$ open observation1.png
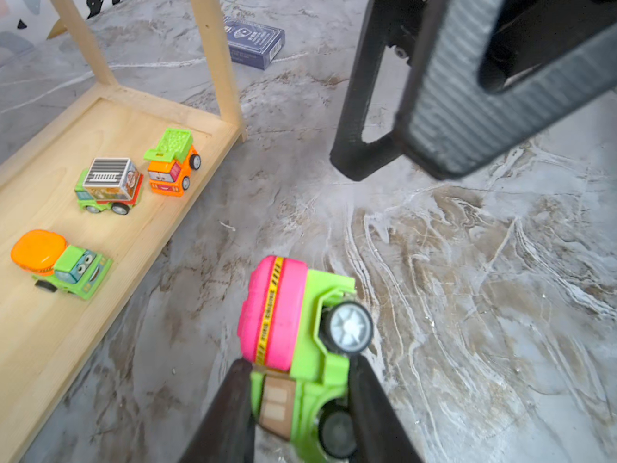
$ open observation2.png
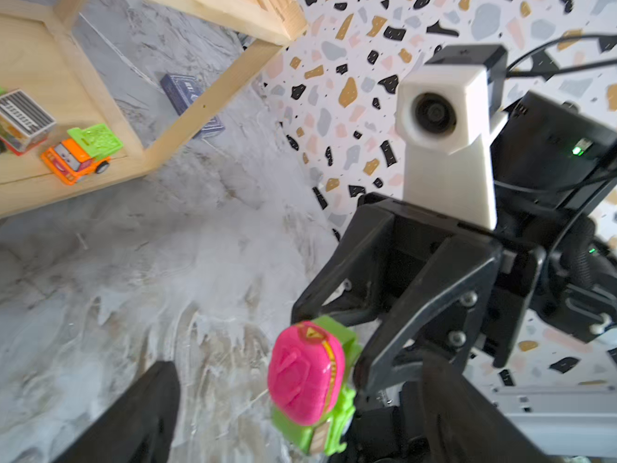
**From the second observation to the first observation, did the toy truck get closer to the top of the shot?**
no

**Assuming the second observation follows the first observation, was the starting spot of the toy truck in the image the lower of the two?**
yes

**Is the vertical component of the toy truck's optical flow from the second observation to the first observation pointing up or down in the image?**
down

